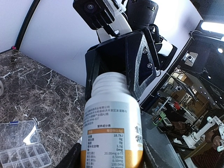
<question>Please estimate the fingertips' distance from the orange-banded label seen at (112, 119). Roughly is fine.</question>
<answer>Approximately 4 cm.</answer>
